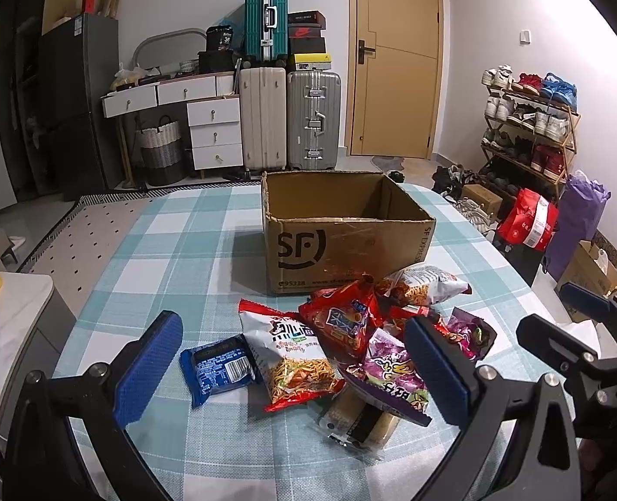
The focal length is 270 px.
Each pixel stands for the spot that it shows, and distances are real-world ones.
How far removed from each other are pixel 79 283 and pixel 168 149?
111.0 centimetres

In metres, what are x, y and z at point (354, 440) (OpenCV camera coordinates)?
(0.041, 0.163, 0.183)

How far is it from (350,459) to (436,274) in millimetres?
215

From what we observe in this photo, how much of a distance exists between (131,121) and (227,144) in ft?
2.638

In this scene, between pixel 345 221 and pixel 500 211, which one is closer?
pixel 345 221

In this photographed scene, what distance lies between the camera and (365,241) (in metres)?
0.291

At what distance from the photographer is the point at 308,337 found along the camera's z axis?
239 mm

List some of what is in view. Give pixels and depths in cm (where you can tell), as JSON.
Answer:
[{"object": "red bag", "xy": [345, 319], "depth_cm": 23.4}, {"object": "door", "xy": [395, 61], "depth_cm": 197.2}, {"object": "empty cardboard box", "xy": [343, 243], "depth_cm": 28.8}, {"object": "table", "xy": [213, 243], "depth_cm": 42.5}, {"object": "clear-wrapped biscuit pack", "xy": [360, 425]}, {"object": "shoe rack", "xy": [529, 126]}]

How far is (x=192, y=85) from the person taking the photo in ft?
4.424

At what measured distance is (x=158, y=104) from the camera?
1350mm

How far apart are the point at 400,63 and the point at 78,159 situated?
2.907m

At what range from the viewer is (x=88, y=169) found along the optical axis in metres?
1.362

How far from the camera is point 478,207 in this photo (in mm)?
1453

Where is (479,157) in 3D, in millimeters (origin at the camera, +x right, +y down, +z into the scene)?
(1617, -845, 2011)

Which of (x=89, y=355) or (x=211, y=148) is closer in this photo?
(x=89, y=355)

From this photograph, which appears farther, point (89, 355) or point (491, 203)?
point (491, 203)

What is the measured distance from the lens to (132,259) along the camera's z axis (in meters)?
0.375

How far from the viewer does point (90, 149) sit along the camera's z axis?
128.1cm
